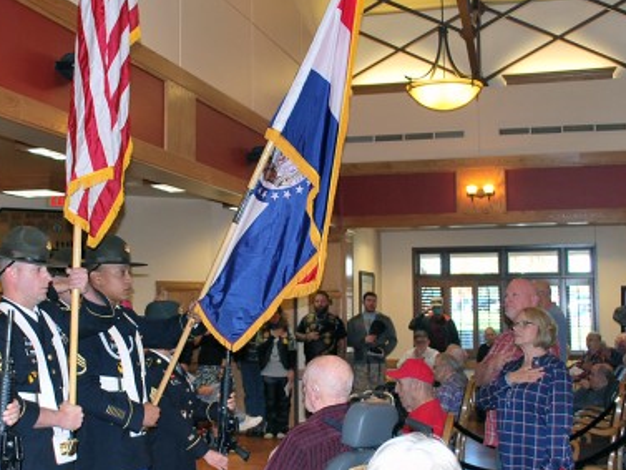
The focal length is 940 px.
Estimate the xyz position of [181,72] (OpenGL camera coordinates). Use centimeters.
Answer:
(-109, 135, -773)

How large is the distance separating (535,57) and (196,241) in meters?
6.30

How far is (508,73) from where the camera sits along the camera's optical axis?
14.4 m

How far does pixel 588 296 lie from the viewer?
18.0 m

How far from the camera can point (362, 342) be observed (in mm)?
11966

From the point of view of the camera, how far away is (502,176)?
1404cm

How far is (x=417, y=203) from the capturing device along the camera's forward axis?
560 inches

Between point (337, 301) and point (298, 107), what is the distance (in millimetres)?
9997

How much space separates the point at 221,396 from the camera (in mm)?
4315

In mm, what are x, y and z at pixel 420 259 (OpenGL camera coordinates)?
(2104, -490, -18635)

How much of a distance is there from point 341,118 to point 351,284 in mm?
10742

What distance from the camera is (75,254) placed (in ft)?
10.8

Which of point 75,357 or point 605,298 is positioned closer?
point 75,357

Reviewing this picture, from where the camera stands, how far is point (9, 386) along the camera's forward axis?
290 cm

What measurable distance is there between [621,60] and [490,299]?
5.76 meters

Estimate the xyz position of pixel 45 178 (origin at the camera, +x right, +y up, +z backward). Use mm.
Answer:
(-2315, 490, -8001)

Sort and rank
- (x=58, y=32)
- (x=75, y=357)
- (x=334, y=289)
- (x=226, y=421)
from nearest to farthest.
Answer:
1. (x=75, y=357)
2. (x=226, y=421)
3. (x=58, y=32)
4. (x=334, y=289)

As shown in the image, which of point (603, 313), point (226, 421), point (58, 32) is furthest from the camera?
point (603, 313)

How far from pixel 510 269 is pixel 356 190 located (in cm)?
524

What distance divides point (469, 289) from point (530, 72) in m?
5.34

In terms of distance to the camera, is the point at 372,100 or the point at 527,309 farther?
the point at 372,100

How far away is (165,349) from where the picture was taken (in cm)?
454

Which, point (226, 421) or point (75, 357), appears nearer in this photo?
point (75, 357)
